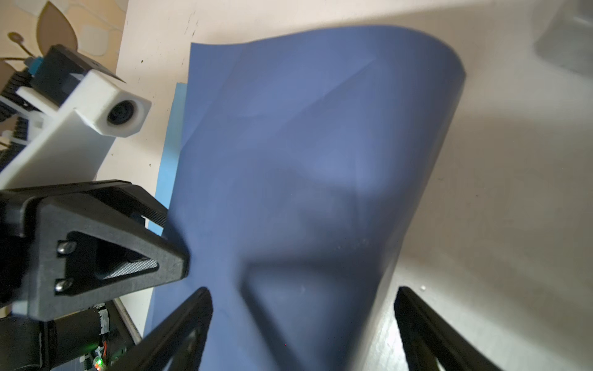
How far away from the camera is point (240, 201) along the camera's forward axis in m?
0.11

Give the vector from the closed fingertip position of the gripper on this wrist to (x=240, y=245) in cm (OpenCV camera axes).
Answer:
(-3.2, -1.9, 1.4)

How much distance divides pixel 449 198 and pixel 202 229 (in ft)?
0.49

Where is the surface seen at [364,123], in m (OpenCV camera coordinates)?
(0.023, -0.020, 0.079)

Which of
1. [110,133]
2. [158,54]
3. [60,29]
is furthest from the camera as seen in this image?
[60,29]

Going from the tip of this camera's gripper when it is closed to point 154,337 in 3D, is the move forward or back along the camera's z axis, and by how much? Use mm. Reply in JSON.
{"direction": "back", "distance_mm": 33}

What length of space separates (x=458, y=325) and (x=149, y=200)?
0.22 meters

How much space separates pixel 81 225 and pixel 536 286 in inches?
9.50

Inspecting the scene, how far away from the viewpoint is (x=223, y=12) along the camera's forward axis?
0.856 ft

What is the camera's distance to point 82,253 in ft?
0.42

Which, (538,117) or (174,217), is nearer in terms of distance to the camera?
(538,117)

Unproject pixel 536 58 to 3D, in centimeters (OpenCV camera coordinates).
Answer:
(12.0, -5.9, 10.7)

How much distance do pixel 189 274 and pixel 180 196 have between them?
0.05 m

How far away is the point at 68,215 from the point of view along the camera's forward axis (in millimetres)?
113

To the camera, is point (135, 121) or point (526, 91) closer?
point (526, 91)

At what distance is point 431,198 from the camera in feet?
0.42

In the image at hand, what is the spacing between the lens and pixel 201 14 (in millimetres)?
291

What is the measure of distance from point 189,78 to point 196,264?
4.48 inches

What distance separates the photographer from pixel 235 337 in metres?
0.11

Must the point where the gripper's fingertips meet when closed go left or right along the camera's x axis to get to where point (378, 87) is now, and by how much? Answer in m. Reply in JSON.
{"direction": "right", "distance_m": 0.030}

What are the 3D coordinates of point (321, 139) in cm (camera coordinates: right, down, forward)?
(0.7, -1.5, 8.3)

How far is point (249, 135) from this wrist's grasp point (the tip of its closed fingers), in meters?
0.08

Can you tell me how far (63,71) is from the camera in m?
0.12

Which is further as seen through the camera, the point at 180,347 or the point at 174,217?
the point at 174,217

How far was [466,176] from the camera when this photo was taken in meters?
0.12

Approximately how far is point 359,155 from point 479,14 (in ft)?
0.40

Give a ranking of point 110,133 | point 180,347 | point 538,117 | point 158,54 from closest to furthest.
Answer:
point 180,347
point 538,117
point 110,133
point 158,54
